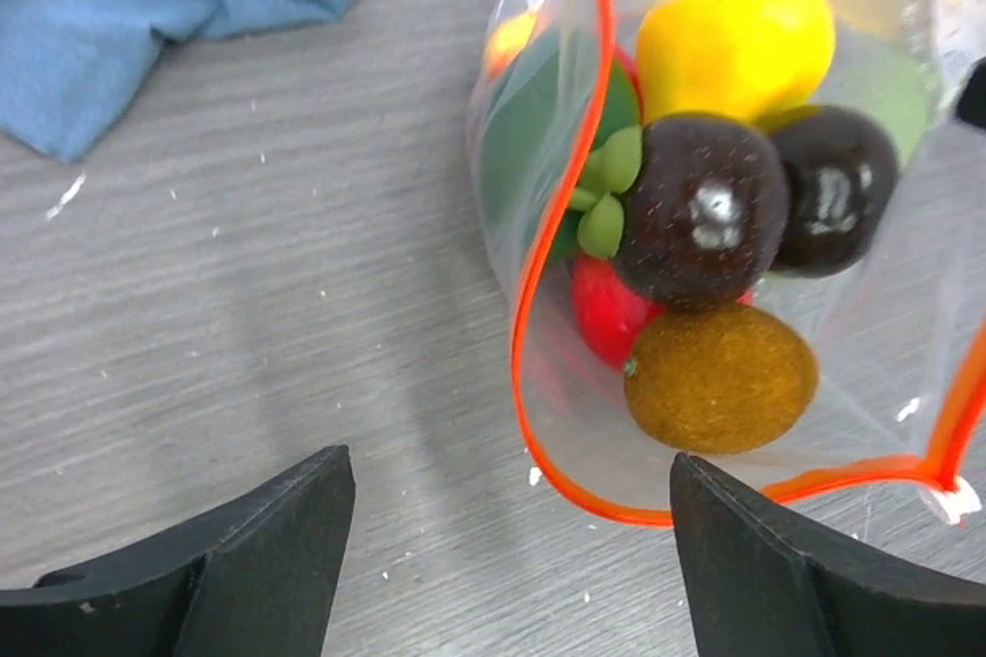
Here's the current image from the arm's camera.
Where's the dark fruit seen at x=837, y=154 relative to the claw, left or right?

right

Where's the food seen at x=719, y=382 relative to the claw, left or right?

right

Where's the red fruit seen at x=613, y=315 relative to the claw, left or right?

right

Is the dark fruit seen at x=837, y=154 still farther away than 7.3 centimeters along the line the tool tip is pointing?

yep

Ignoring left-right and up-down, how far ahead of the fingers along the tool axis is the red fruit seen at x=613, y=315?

11 centimeters

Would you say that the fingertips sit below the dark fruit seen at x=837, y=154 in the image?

yep

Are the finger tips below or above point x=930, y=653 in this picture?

above

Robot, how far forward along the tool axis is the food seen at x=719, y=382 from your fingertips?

6 centimeters

